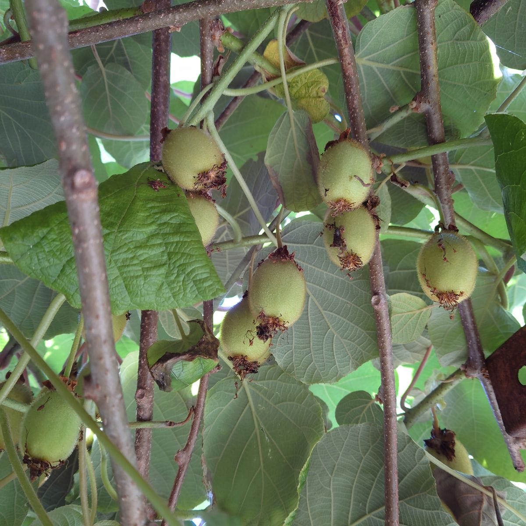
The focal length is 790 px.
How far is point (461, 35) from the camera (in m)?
0.58
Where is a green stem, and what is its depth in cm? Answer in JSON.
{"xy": [238, 175], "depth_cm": 56.0}
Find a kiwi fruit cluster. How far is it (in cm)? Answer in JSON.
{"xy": [347, 203], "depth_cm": 53.9}
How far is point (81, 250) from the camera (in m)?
0.35
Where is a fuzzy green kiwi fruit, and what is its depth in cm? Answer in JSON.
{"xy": [48, 432], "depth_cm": 53.7}
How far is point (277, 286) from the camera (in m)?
0.53
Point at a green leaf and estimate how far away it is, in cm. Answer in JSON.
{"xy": [326, 315], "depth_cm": 63.0}
